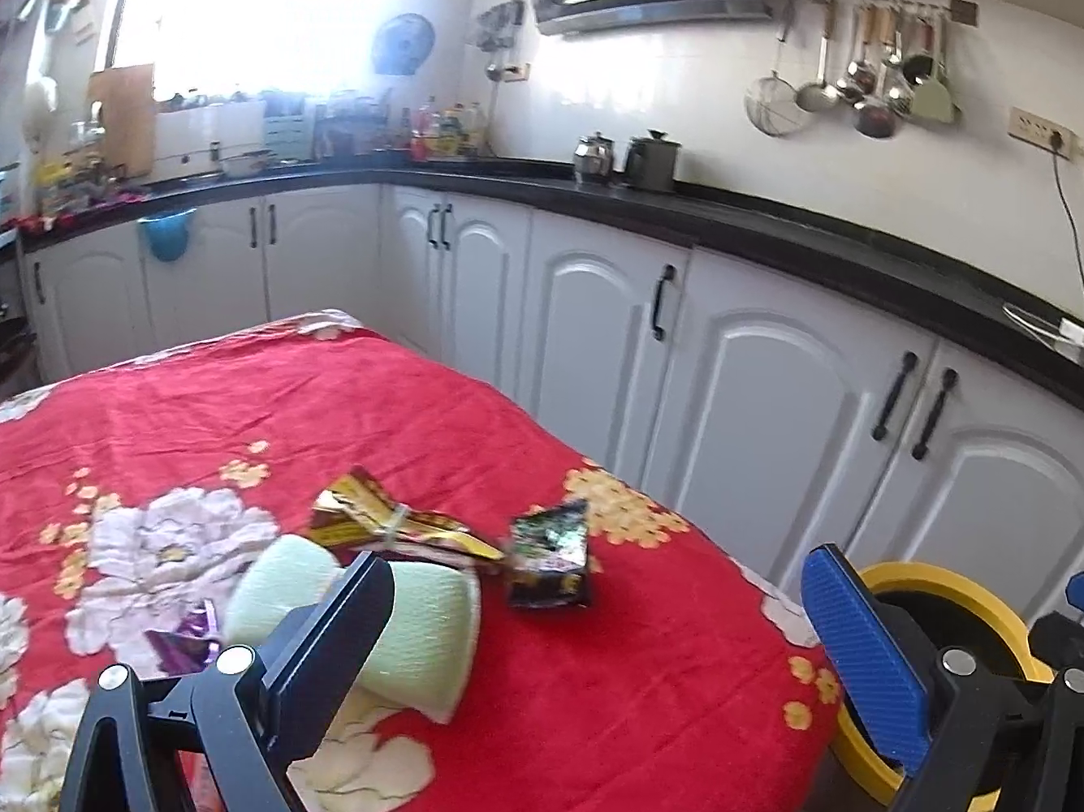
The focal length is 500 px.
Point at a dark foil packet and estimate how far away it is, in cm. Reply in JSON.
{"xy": [548, 543], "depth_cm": 28.5}
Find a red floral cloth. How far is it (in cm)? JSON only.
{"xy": [629, 752], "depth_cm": 19.2}
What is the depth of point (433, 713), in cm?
18.4
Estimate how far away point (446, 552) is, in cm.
26.2
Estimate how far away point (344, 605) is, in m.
0.084
